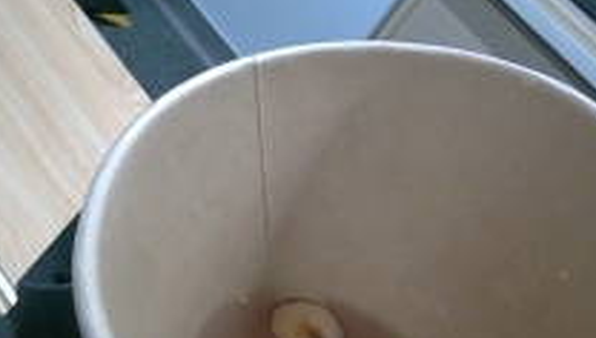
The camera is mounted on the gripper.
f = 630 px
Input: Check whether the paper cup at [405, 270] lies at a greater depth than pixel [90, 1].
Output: no
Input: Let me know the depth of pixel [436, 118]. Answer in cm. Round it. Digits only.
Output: 10
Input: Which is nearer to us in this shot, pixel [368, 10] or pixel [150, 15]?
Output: pixel [368, 10]
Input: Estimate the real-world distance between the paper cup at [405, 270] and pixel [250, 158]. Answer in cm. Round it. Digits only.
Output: 4
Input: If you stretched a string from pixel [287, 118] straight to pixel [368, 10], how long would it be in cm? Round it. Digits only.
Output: 146
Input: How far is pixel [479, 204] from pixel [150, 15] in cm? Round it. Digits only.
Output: 180
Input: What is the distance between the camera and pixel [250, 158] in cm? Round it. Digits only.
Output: 10
